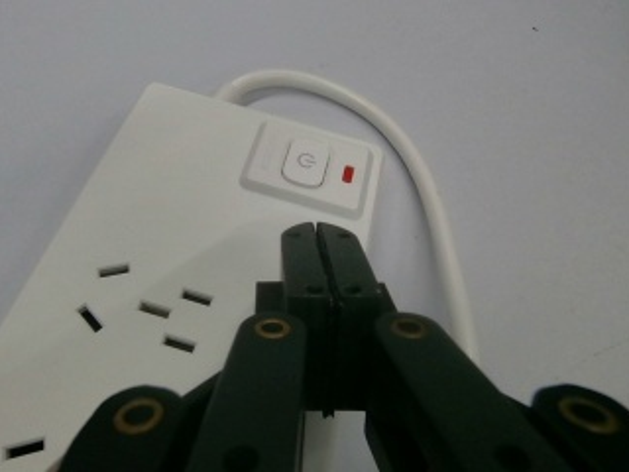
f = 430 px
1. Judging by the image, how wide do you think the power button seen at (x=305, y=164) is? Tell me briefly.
Somewhere near 1.3cm.
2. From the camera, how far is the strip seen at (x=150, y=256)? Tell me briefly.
Maybe 11.6cm.
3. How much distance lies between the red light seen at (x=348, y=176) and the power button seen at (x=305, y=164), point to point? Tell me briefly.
I'd say 1.4cm.
